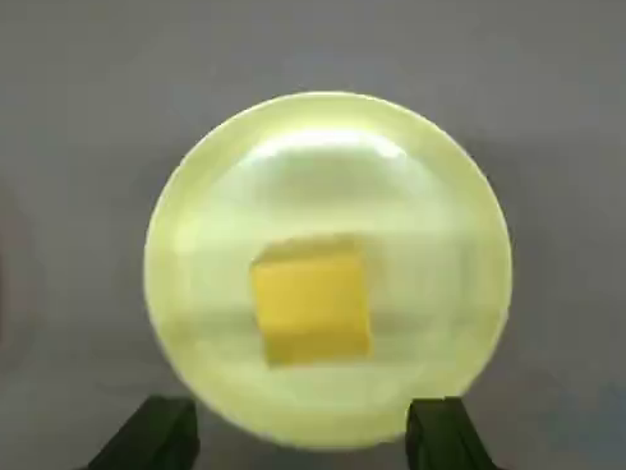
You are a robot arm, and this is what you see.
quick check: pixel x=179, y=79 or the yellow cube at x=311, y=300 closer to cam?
the yellow cube at x=311, y=300
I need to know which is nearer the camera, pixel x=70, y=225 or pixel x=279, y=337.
pixel x=279, y=337
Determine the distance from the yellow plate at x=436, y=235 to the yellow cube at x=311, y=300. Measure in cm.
around 7.8 centimeters
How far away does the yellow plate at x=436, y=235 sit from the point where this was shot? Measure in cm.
around 25.4 centimeters
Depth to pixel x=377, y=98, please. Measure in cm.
around 23.3 centimeters
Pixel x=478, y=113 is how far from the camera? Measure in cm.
around 24.9 centimeters
